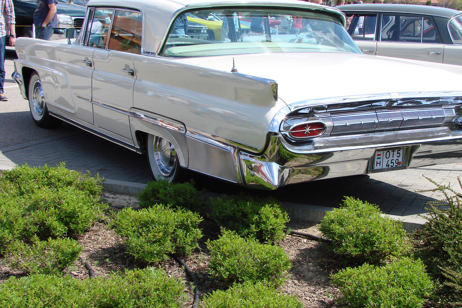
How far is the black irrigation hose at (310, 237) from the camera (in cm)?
364.1
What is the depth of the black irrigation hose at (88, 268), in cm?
309.8
